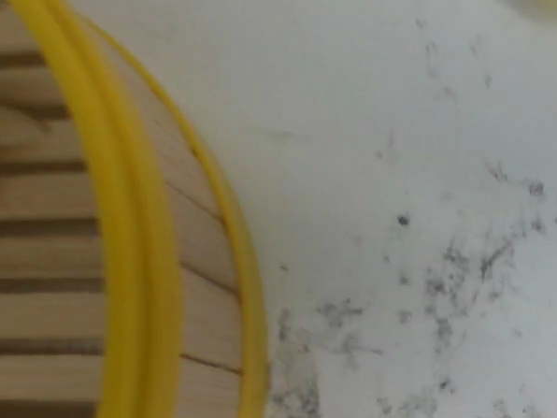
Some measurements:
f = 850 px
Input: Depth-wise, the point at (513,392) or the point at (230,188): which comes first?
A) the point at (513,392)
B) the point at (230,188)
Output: A)
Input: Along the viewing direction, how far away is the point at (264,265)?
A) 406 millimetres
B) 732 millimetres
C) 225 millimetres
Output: C)
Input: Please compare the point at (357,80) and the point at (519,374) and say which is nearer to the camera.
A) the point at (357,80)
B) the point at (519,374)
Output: B)
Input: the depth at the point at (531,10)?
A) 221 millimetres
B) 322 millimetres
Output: A)
